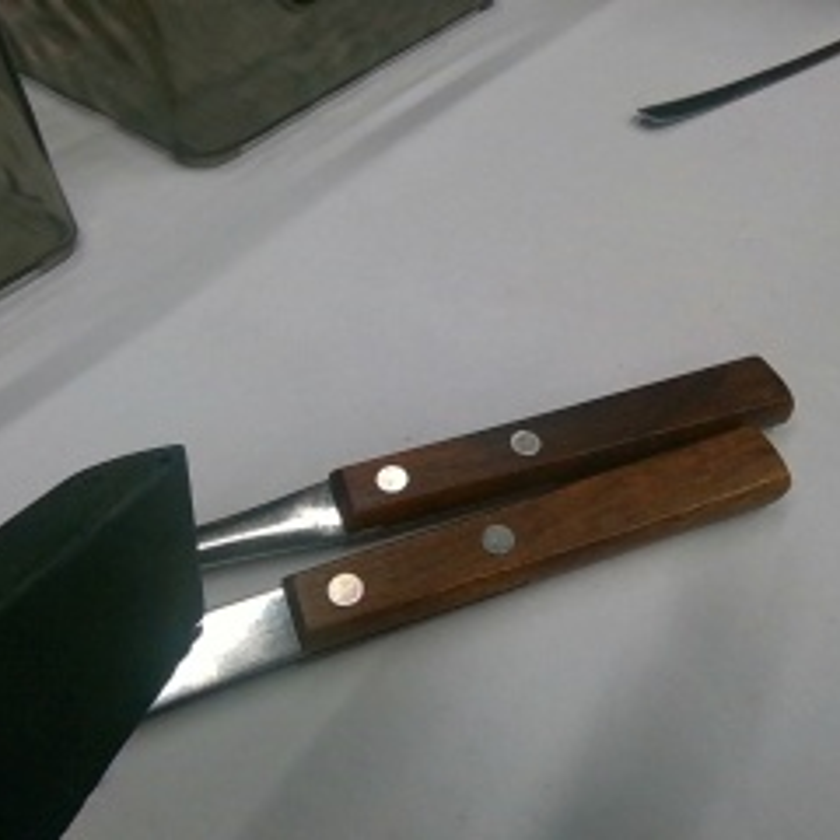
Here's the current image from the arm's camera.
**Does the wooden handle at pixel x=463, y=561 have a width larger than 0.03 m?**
no

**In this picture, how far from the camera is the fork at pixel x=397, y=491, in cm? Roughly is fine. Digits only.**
14

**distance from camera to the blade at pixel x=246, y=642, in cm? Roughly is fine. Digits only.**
13

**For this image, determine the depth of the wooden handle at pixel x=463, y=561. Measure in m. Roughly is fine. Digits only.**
0.13

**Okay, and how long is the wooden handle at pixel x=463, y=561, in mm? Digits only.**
98

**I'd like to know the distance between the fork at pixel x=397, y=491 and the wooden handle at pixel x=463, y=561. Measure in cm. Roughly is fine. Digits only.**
2

